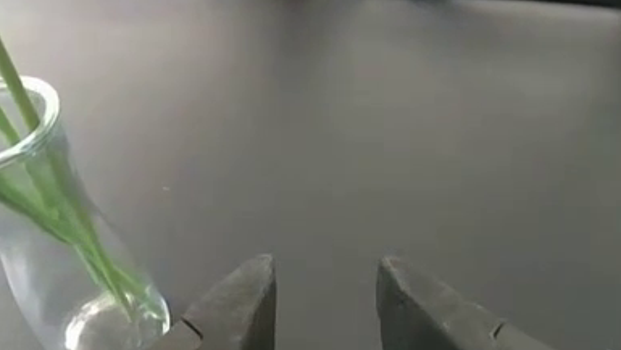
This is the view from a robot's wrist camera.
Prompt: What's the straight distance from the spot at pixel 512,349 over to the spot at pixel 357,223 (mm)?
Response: 241 millimeters.

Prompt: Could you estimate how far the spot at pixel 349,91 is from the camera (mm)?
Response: 399 millimeters.

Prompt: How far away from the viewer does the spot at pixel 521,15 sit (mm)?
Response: 473 millimeters.

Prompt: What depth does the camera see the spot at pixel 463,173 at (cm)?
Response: 33.6 centimeters.

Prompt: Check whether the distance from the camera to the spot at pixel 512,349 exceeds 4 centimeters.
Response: Yes.

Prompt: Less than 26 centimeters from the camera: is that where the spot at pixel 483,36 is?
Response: No.

